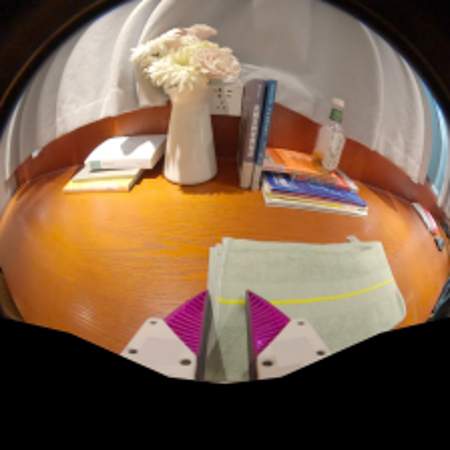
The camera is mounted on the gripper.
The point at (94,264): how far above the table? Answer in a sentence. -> Relative to the table, the height of the point at (94,264) is 0.0 centimetres.
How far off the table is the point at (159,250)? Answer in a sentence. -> The point at (159,250) is 0.0 centimetres above the table.
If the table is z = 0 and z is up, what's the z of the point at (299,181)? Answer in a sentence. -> Measured up from the table, the point at (299,181) is at 2.7 centimetres.
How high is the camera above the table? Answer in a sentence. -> The lens's height over the table is 20.3 centimetres.
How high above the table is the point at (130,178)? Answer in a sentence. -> Measured up from the table, the point at (130,178) is at 2.0 centimetres.
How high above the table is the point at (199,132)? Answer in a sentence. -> Measured up from the table, the point at (199,132) is at 11.3 centimetres.
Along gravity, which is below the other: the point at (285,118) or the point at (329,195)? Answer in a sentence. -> The one that's lower is the point at (329,195).
